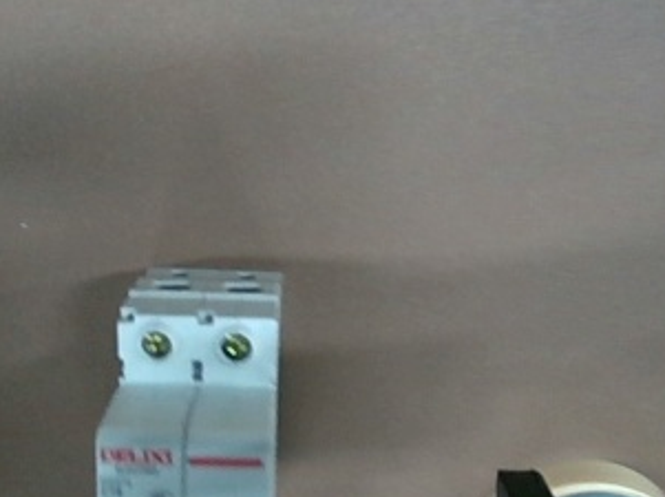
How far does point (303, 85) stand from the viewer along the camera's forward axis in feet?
0.714

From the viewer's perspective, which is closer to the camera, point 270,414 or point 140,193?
point 270,414

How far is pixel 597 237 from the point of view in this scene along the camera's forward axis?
0.759 feet

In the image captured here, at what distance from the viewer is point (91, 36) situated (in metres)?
0.213

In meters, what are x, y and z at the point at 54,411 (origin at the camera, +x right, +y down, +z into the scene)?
(-0.078, 0.046, 0.242)

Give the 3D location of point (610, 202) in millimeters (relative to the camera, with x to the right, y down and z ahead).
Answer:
(73, -13, 228)

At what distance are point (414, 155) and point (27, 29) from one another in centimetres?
10.5

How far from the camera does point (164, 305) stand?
0.200 metres

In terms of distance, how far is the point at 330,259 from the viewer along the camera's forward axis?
231 millimetres

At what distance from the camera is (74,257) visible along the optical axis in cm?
22.9

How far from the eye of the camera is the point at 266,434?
179 mm

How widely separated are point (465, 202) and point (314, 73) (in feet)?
0.171

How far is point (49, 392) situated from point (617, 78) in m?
0.175

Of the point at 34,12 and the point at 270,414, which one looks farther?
the point at 34,12

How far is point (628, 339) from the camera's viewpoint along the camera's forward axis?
0.240m

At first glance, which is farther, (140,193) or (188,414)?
(140,193)

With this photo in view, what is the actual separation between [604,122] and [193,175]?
0.108 metres
